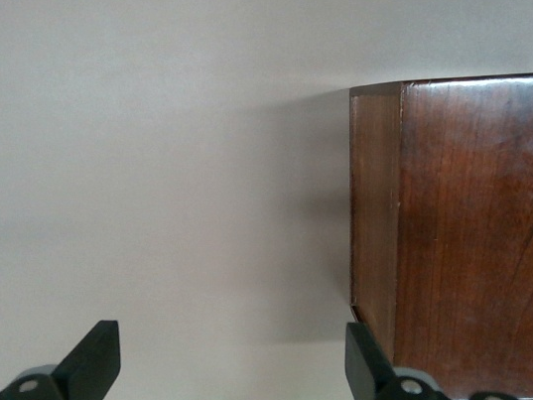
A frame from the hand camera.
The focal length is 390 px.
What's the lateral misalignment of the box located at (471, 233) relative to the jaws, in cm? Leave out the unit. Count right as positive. 22.0
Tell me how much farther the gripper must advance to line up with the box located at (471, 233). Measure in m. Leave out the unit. 0.209
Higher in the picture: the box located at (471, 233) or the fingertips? the box located at (471, 233)
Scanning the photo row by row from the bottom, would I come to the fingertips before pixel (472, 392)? no
